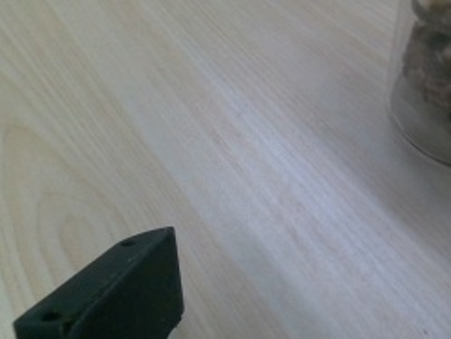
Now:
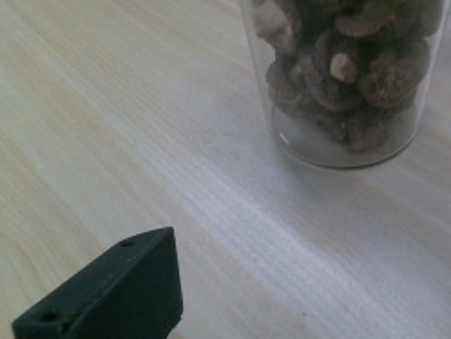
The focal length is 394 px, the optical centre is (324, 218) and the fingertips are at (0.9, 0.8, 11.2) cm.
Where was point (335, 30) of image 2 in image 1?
out of view
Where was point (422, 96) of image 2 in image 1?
out of view
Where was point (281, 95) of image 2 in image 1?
[432, 80]
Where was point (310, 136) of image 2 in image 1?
[435, 130]
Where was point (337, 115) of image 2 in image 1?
out of view
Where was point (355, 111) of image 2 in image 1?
out of view
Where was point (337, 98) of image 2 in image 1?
out of view
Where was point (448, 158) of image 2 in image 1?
out of view
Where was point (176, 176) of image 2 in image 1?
[285, 154]
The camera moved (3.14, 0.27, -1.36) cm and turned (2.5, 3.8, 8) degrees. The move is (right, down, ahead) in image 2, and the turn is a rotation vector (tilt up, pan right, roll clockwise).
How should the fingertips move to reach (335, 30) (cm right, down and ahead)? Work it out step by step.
Same point in image 1: out of view, so can't triangulate
Depth by eye ≈ 10.6 cm
Right of the camera = (x − centre x) × depth ÷ focal length = (335 − 324) × 10.6 ÷ 394 = 0.3 cm
Down from the camera = (y − centre y) × depth ÷ focal length = (30 − 218) × 10.6 ÷ 394 = -5.1 cm
Offset = (right, down, depth) − fingertips = (0.3, -5.1, 10.6) − (0.9, 0.8, 11.2) = (-0.6, -5.9, -0.6) cm
Between the fingers? no
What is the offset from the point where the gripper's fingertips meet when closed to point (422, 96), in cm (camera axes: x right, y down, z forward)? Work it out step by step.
Same point in image 1: out of view, so can't triangulate
Depth by eye ≈ 13.8 cm
Right of the camera = (x − centre x) × depth ÷ focal length = (422 − 324) × 13.8 ÷ 394 = 3.4 cm
Down from the camera = (y − centre y) × depth ÷ focal length = (96 − 218) × 13.8 ÷ 394 = -4.3 cm
Offset = (right, down, depth) − fingertips = (3.4, -4.3, 13.8) − (0.9, 0.8, 11.2) = (2.5, -5.1, 2.6) cm
Between the fingers? no
